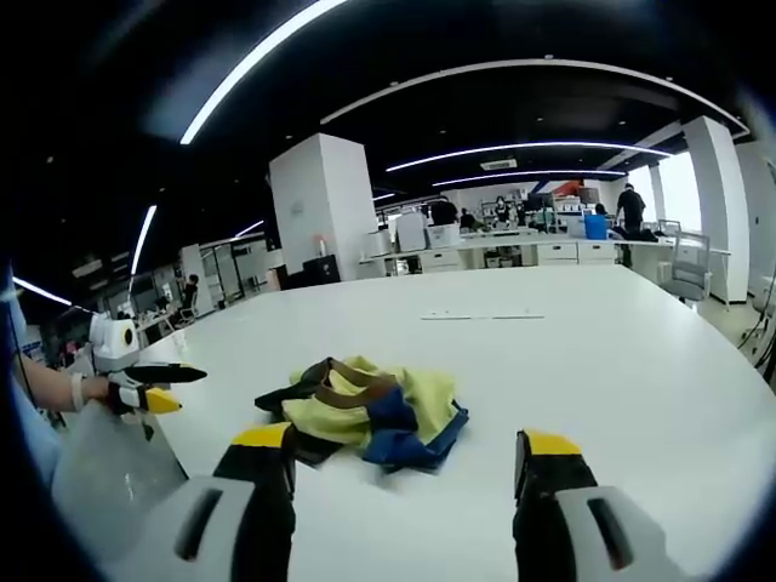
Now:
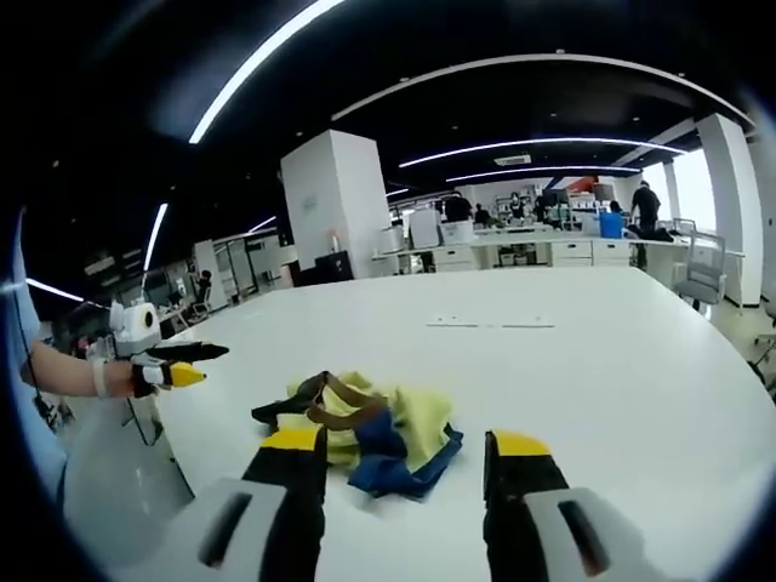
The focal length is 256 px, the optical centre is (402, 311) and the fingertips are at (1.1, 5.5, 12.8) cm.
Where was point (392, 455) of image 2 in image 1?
[404, 428]
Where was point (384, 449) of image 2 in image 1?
[397, 423]
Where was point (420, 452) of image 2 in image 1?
[430, 426]
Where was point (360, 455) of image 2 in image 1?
[371, 432]
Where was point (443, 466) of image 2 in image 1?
[452, 439]
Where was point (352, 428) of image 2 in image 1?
[363, 405]
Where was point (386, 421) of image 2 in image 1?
[396, 396]
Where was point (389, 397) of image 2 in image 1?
[397, 375]
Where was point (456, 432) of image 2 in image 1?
[462, 408]
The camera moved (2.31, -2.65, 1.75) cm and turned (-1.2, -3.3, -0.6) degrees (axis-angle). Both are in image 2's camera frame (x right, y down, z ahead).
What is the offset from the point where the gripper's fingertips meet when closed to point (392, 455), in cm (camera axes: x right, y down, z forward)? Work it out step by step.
Match in image 1: (404, 428)
Lens distortion: too large to triangulate
Depth ~ 21.9 cm
Right of the camera ~ -0.9 cm
Down from the camera ~ 13.8 cm
Offset = (right, down, depth) - fingertips = (-0.9, 13.8, 21.9) - (1.1, 5.5, 12.8) = (-2.0, 8.3, 9.1) cm
Between the fingers? no
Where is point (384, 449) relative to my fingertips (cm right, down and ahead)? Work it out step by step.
Match in image 1: (397, 423)
Lens distortion: too large to triangulate
Depth ~ 22.0 cm
Right of the camera ~ -1.6 cm
Down from the camera ~ 13.1 cm
Offset = (right, down, depth) - fingertips = (-1.6, 13.1, 22.0) - (1.1, 5.5, 12.8) = (-2.7, 7.6, 9.2) cm
Between the fingers? no
